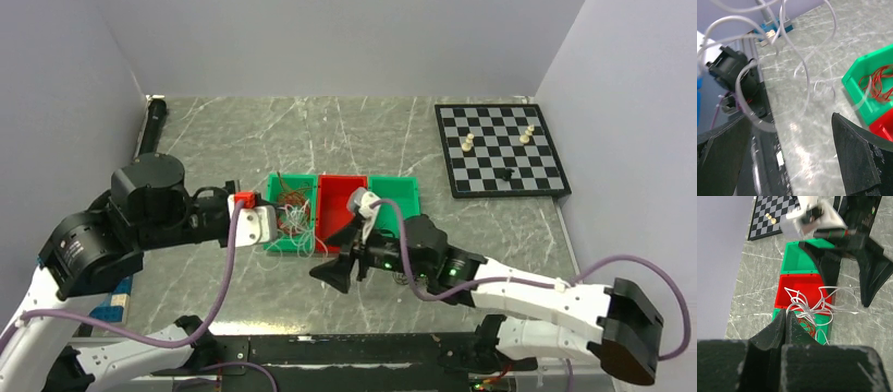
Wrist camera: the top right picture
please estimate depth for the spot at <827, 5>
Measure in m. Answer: It's roughly 0.571 m from the lens.
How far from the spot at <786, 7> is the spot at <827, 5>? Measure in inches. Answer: 6.0 in
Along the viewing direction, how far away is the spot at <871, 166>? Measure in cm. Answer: That's 7.0 cm.
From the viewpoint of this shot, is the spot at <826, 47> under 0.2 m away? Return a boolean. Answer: False
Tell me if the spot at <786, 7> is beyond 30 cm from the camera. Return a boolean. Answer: True
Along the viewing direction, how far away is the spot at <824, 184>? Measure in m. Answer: Close to 0.301 m.
